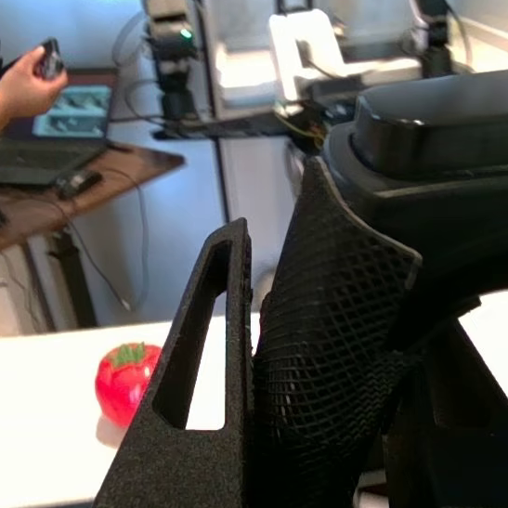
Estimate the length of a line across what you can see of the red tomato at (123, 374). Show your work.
Actual size ≈ 6.8 cm
Edge pixels: (105, 415), (137, 343)
Size in the image = √((137 − 105)² + (415 − 343)²) = 79 px
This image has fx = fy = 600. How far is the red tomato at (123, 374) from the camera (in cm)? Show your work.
Distance = focal length × actual size ÷ size in the image = 600 × 6.8 ÷ 79 = 51.6 cm
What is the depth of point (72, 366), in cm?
63.0
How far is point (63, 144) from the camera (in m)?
1.44
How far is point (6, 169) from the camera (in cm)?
133.2
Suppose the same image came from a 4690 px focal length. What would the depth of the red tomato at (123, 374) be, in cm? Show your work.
Distance = focal length × actual size ÷ size in the image = 4690 × 6.8 ÷ 79 = 403.7 cm
